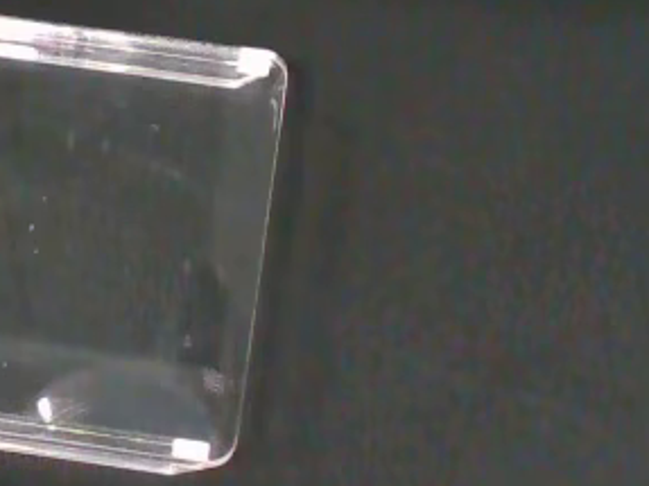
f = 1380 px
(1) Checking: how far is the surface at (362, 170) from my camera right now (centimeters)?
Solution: about 30.3 centimeters
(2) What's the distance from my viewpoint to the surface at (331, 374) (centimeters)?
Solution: about 28.1 centimeters
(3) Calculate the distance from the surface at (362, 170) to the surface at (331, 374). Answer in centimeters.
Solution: about 4.8 centimeters
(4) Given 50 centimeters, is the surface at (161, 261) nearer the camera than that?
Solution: yes
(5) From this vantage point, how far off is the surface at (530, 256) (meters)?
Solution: about 0.298 meters
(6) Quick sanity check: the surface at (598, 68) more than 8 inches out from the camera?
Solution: yes
